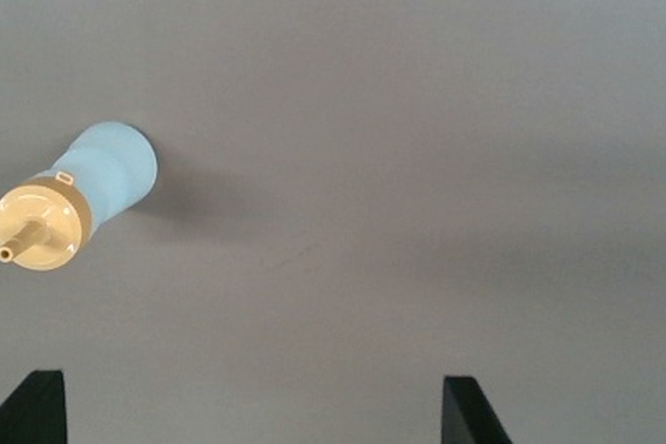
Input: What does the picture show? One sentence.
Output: A light blue bottle with a yellow-orange spouted lid is on a plain grey surface, with two dark gripper fingers at the bottom edge.
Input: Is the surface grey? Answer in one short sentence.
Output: Yes, the surface is grey.
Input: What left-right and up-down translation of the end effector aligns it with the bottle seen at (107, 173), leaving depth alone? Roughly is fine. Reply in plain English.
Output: Correction is 4 inches left and 1 inch up.
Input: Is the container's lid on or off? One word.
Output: On
